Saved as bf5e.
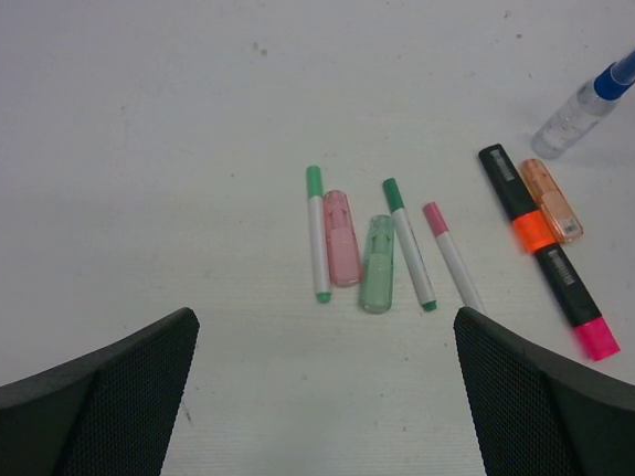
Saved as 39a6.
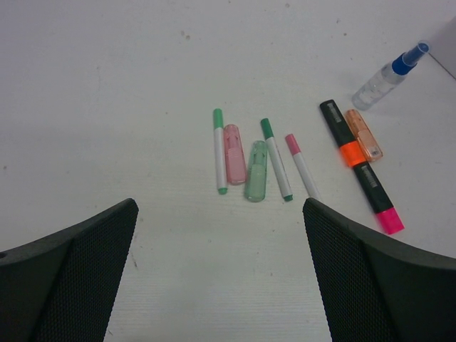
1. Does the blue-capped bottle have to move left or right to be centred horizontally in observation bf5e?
Left.
